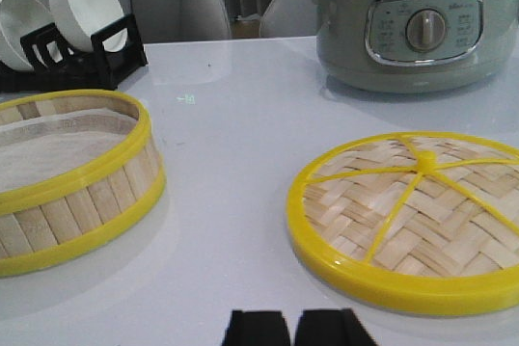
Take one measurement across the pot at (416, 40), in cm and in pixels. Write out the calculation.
Real size: about 22.7 cm
Edge pixels: (317, 44), (513, 44)
Size in the image = 513 - 317 = 196 px
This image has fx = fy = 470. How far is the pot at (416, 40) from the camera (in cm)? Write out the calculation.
Distance = focal length * real size / size in the image = 470 * 22.7 / 196 = 54.4 cm
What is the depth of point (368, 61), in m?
0.54
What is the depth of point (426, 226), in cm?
32.1
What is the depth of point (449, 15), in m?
0.49
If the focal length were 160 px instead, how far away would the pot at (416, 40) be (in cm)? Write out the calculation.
Distance = focal length * real size / size in the image = 160 * 22.7 / 196 = 18.5 cm
